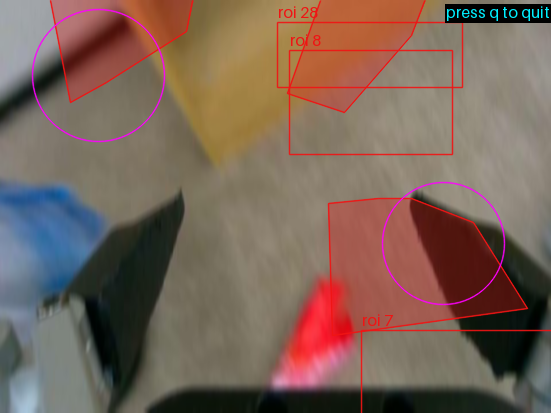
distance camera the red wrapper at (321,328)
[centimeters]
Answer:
36.3
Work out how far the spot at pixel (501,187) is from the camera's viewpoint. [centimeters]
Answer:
38.2
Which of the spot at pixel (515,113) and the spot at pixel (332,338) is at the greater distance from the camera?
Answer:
spot at pixel (515,113)
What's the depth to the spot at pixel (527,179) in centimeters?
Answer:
37.5
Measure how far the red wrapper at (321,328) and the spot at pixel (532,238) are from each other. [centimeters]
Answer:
28.4
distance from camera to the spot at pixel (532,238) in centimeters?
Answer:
34.9
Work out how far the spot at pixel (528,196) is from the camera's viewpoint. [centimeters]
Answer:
36.8
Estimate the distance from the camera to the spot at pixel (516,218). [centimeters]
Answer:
36.3
